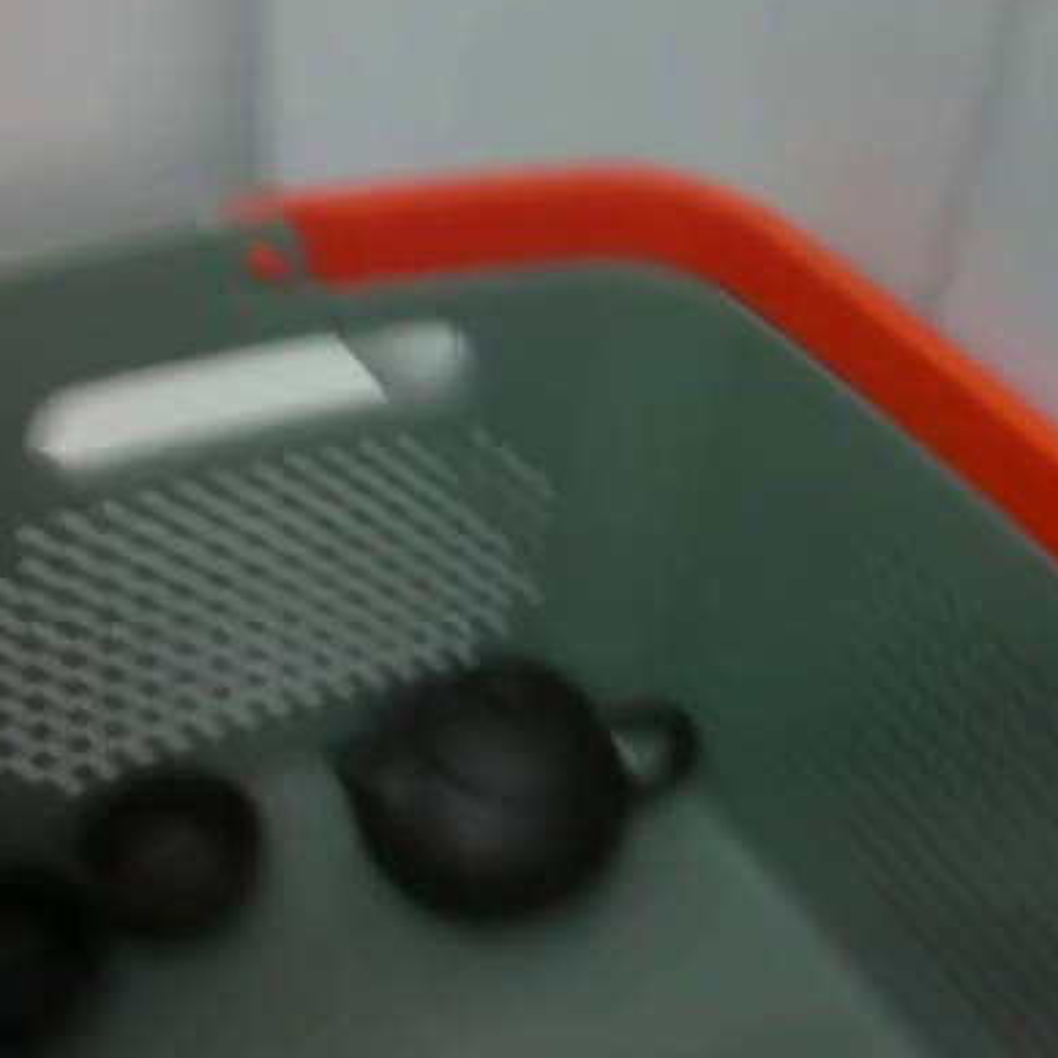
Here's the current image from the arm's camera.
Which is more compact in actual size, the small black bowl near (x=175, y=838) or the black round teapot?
the small black bowl
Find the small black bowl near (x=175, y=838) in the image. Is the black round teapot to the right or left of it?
right
